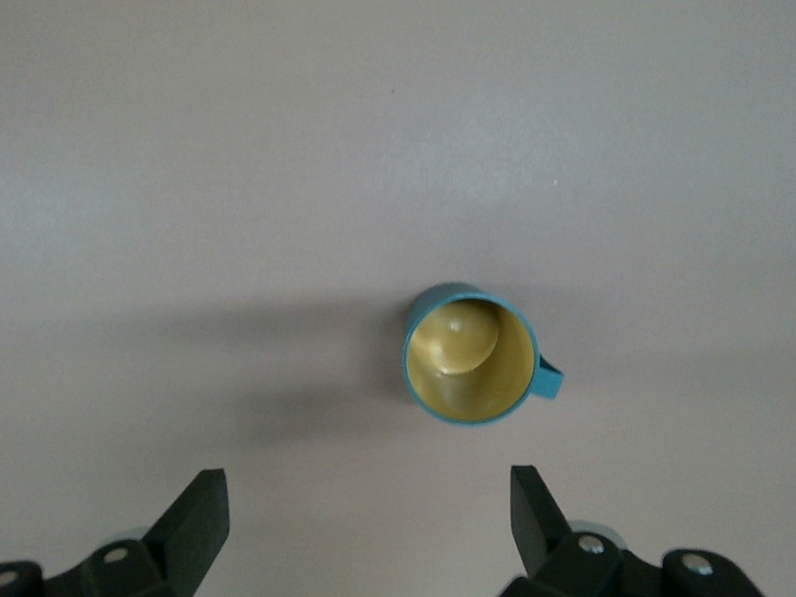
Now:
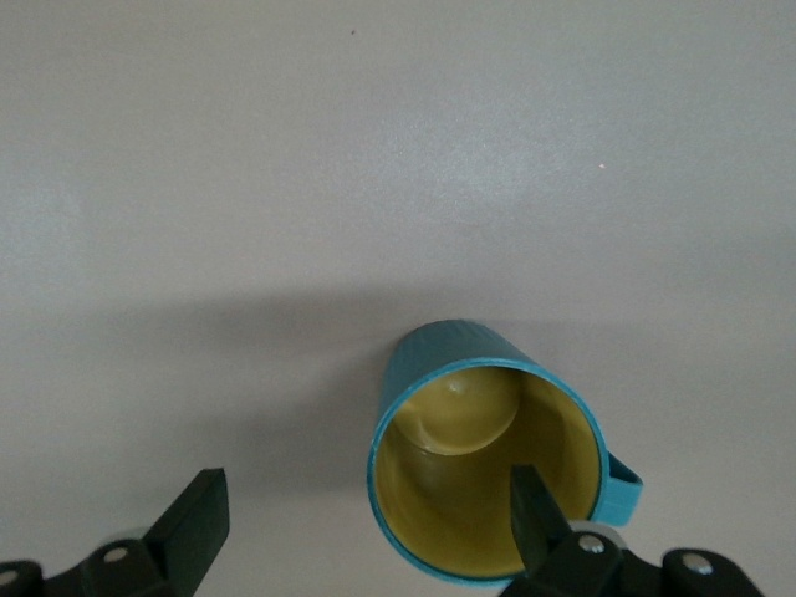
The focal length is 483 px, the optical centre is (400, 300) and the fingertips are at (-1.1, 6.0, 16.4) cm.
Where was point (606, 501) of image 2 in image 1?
[537, 381]
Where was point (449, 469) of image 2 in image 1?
[456, 383]
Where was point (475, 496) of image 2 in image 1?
[474, 394]
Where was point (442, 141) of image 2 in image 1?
[451, 162]
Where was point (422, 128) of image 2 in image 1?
[438, 154]
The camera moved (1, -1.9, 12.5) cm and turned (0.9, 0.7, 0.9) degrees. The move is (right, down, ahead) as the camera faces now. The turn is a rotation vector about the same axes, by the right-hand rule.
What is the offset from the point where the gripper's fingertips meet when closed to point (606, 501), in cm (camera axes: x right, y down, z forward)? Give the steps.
Same point in image 1: (537, 381)
Lens distortion: small
Without the rotation = (537, 381) rotated by (-0.9, -0.7, -0.9) degrees = (532, 386)
Parallax in y = 386 - 501 = -115 px
Pixels from centre = 386 - 300 = 86 px
Depth = (focal length × move down - pixels from centre × move ahead) / parallax = (483 × (-1.9) - 86 × 12.5) / (-115) = (-917.7 - 1075) / (-115) = -1992.7 / (-115) = 17.3 cm
Right of the camera = (x - centre x) × depth / focal length = (606 - 400) × 17.3 / 483 = 7.4 cm
Down from the camera = (y - centre y) × depth / focal length = (501 - 300) × 17.3 / 483 = 7.2 cm
Offset = (right, down, depth) - fingertips = (7.4, 7.2, 17.3) - (-1.1, 6.0, 16.4) = (8.5, 1.2, 0.9) cm
Is that point where the fingertips would close? no
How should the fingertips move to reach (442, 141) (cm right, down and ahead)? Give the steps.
Same point in image 1: (451, 162)
Lens distortion: small
Without the rotation = (451, 162) rotated by (-0.9, -0.7, -0.9) degrees = (443, 170)
Parallax in y = 170 - 141 = 29 px
Pixels from centre = 170 - 300 = -130 px
Depth = (focal length × move down - pixels from centre × move ahead) / parallax = (483 × (-1.9) - (-130) × 12.5) / 29 = (-917.7 - (-1625)) / 29 = 707.3 / 29 = 24.4 cm
Right of the camera = (x - centre x) × depth / focal length = (442 - 400) × 24.4 / 483 = 2.1 cm
Down from the camera = (y - centre y) × depth / focal length = (141 - 300) × 24.4 / 483 = -8.0 cm
Offset = (right, down, depth) - fingertips = (2.1, -8.0, 24.4) - (-1.1, 6.0, 16.4) = (3.2, -14.0, 8.0) cm
Is that point where the fingertips would close? no
